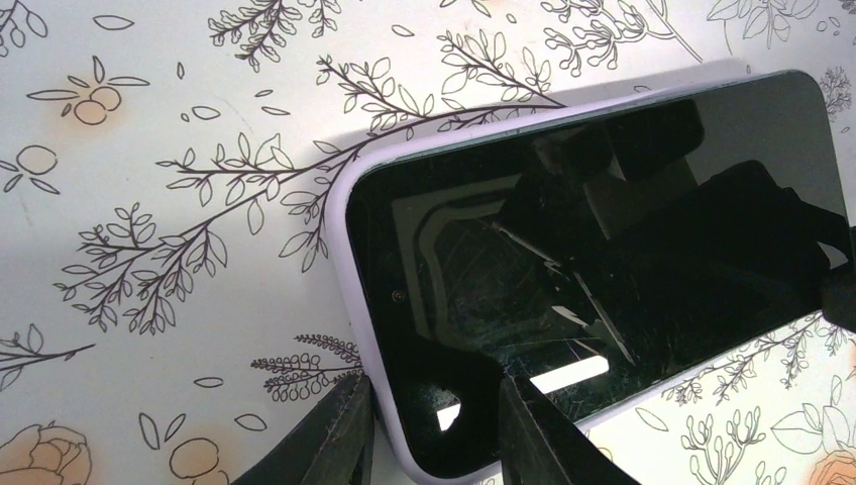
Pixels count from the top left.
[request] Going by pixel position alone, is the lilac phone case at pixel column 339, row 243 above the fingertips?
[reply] Yes
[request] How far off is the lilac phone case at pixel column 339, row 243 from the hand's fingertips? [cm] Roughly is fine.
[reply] Approx. 4 cm
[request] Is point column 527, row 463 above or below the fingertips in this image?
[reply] Below
